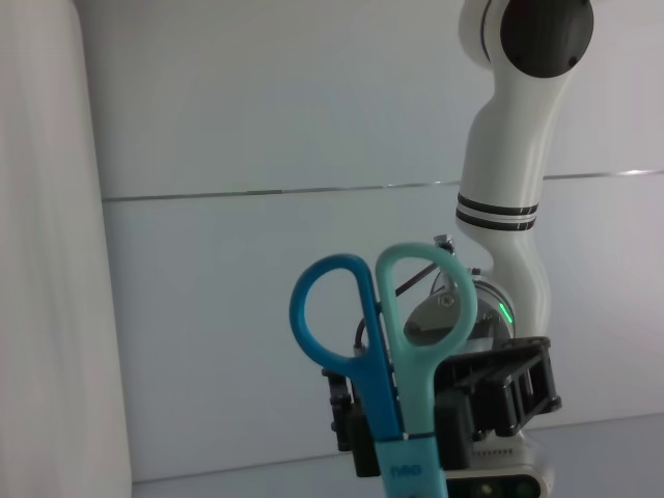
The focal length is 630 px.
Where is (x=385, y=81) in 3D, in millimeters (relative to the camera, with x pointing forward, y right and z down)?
(769, 56, -207)

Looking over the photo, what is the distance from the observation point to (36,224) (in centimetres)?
47.3

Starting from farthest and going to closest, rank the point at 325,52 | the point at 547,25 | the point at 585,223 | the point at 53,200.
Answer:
the point at 585,223, the point at 325,52, the point at 53,200, the point at 547,25

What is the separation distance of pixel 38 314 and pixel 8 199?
9.5cm

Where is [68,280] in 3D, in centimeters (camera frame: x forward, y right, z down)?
(56.2, -24.0, 2.7)

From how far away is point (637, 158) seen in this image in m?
0.863

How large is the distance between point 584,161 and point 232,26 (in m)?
0.487

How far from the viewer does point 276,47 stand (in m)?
0.734

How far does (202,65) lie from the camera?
72.5cm

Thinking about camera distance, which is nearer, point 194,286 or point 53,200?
point 53,200

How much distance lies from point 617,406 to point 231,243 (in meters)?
0.637

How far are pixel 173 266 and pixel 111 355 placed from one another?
12.7 centimetres

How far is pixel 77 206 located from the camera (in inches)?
24.17

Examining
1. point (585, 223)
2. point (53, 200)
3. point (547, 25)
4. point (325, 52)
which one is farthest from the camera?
point (585, 223)

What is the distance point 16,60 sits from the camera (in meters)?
0.448

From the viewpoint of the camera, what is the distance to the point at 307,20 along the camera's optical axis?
0.733 m

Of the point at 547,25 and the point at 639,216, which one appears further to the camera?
the point at 639,216

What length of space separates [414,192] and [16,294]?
0.516 metres

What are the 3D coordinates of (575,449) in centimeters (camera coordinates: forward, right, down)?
(89.6, 33.3, 28.1)

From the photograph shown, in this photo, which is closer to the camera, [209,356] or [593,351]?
[209,356]

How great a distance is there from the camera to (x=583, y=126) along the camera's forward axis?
83.5cm

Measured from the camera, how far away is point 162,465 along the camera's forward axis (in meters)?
0.846

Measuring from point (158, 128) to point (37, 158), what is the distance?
0.258 m
